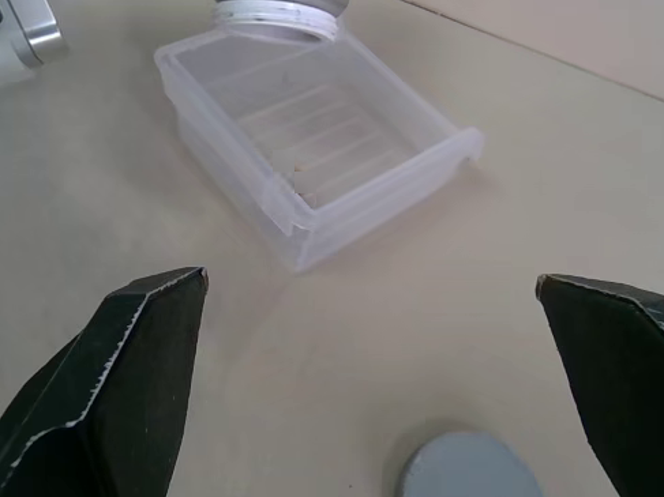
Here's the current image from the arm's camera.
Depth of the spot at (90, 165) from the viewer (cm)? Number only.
21.5
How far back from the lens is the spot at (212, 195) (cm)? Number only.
21.9
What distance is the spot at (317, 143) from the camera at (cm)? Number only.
24.7
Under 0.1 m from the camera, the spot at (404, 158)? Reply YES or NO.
NO
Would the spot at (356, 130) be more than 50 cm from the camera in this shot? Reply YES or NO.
NO
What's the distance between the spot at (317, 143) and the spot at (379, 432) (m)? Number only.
0.131
